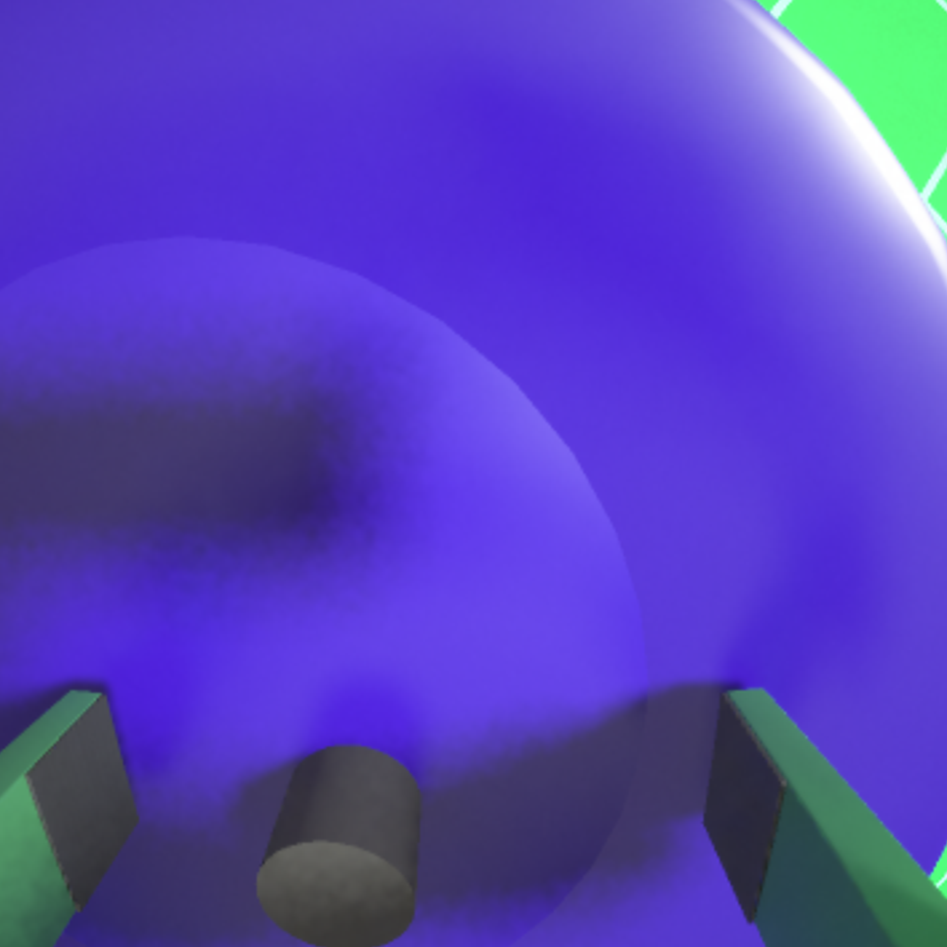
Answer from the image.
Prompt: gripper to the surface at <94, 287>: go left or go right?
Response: Left.

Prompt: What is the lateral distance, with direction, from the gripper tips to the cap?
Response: Left by 0.2 inches.

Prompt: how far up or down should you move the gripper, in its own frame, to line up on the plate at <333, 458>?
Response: Up by 1.5 inches.

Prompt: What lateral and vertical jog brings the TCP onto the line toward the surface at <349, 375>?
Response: Left by 0.2 inches / up by 1.9 inches.

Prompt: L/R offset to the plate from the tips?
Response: Left by 0.3 inches.

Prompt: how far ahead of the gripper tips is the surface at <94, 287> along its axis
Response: 0.2 inches.

